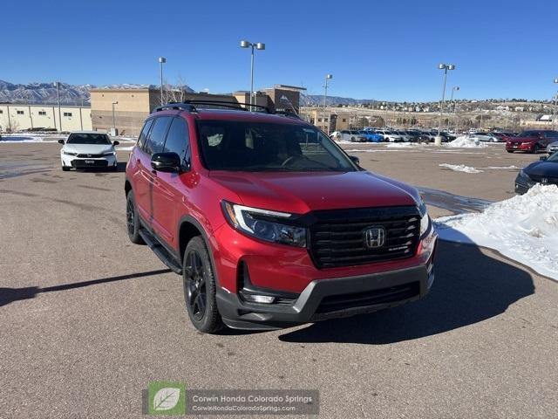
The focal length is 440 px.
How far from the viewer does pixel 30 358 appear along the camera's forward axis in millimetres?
3244

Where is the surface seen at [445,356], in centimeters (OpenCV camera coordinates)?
(131, 116, 347)

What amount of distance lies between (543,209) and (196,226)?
21.8ft

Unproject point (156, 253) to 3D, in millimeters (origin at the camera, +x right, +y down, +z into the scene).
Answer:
(-1348, 484, 4844)

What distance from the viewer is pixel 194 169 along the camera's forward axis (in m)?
3.99

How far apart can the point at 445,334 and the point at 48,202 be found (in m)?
8.46

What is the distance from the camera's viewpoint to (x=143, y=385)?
2.99m

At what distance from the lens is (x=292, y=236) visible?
10.2ft

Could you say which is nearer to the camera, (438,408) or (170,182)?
(438,408)

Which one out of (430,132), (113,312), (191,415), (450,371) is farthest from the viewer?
(430,132)

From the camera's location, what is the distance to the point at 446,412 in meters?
2.81

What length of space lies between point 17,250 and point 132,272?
1.93m

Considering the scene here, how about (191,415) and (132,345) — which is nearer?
(191,415)

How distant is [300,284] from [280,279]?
14cm

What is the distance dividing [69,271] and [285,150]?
2.86 meters

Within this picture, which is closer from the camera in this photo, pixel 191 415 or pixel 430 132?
pixel 191 415

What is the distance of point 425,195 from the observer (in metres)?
12.0

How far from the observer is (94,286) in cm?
466

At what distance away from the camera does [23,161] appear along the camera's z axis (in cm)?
1888

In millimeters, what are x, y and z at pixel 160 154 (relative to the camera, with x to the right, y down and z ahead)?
(-1117, -515, 4164)

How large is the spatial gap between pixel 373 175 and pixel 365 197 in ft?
3.82

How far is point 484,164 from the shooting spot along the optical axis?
23328 mm

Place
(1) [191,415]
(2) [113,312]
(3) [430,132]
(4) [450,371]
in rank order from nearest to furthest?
(1) [191,415]
(4) [450,371]
(2) [113,312]
(3) [430,132]
